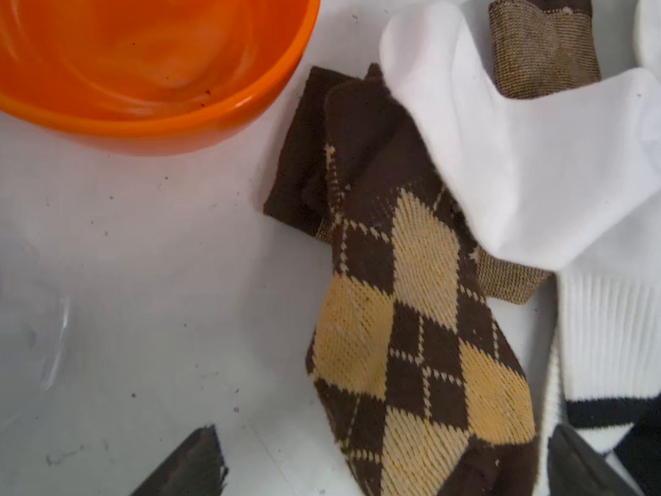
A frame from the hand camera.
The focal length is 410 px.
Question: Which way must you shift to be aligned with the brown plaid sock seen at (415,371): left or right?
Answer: right

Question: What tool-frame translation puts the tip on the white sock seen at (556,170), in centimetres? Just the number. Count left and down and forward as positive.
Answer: [-7, -3, 8]

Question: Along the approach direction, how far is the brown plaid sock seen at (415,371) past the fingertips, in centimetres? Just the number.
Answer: 4

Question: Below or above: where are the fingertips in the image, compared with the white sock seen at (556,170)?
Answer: below

